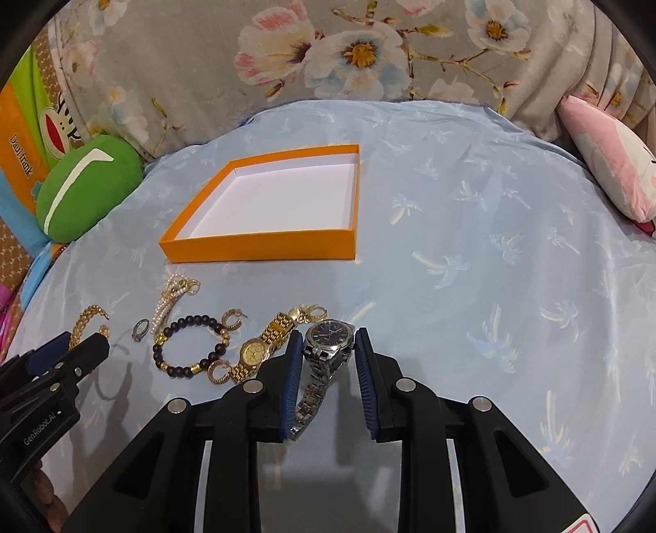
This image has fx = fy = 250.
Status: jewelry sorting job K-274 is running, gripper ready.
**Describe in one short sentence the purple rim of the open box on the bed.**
The rim of the open box is orange, not purple.

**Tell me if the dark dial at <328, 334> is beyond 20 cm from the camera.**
no

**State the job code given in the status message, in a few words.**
Job K-274

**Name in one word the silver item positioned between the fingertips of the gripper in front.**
Watch

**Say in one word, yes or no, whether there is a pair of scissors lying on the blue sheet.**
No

